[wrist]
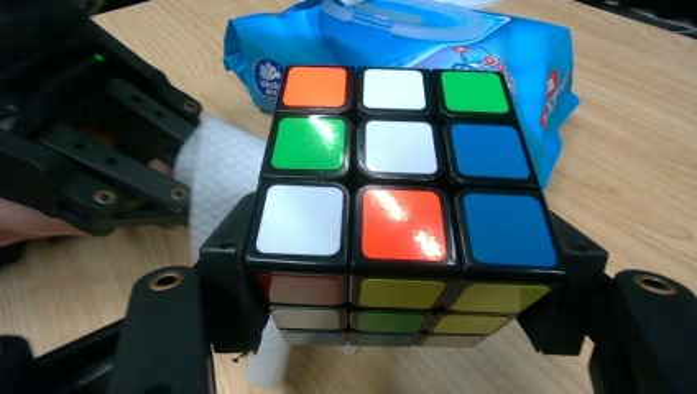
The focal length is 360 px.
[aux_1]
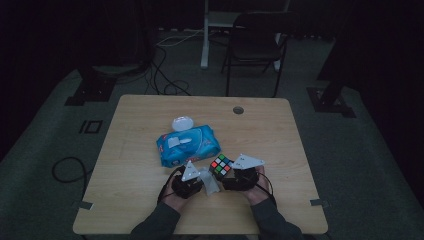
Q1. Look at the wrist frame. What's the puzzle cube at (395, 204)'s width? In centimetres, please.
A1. ~4.9 cm

